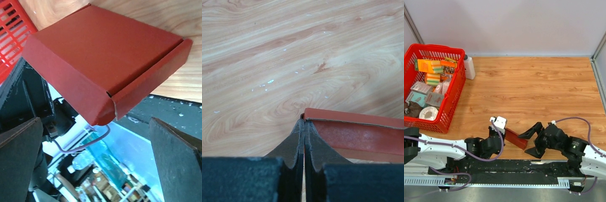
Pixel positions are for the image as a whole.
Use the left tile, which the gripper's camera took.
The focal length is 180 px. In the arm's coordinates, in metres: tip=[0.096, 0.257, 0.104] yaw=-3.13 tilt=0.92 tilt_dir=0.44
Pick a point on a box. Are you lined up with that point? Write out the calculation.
Box: at (100, 54)
Going straight down, the gripper lands at: (165, 58)
Gap right in the image ≈ -0.030 m
Gap up in the image ≈ 0.026 m
Image right, in the arm's axes = (cos(yaw), sin(yaw)) = (cos(-3.13), sin(-3.13)) = (-1.000, -0.012)
Image up, in the arm's axes = (-sin(yaw), cos(yaw)) = (0.012, -1.000)
Move = gap right × image right + gap up × image up = -0.030 × (-1.000, -0.012) + 0.026 × (0.012, -1.000) = (0.030, -0.026) m
Target = tip + move = (0.096, 0.257) + (0.030, -0.026) = (0.126, 0.231) m
Length of the move = √(0.030² + (-0.026)²) = 0.040 m
Lined up (within 0.02 m)? 0.040 ≥ 0.02, so no
